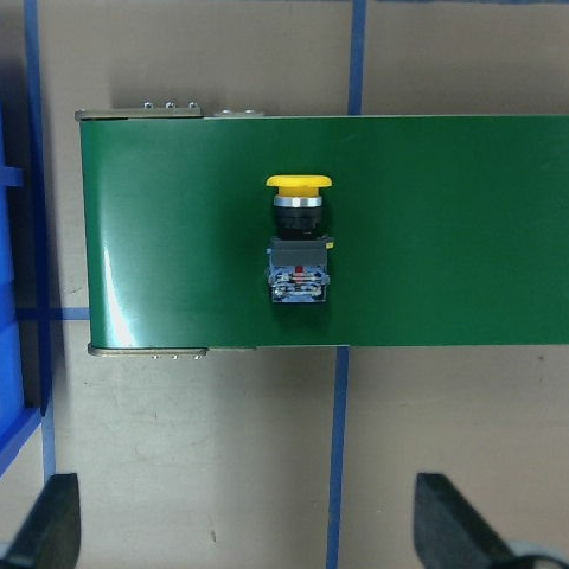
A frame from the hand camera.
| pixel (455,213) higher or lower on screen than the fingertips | Higher. |
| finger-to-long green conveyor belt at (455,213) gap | 10.6 inches. |
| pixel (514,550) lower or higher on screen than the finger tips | Lower. |
